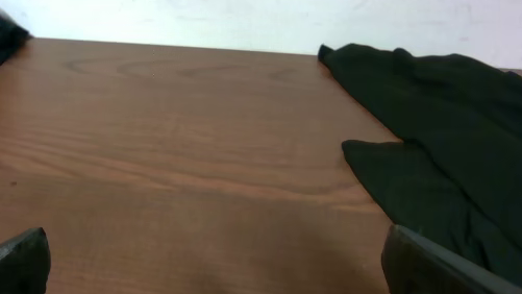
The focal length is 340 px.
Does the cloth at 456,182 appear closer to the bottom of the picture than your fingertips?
No.
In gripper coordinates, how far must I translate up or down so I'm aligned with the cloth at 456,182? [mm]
Down by 104 mm.
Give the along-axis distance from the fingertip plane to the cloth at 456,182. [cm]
19.5 cm.
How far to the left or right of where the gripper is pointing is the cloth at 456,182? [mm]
Right by 227 mm.
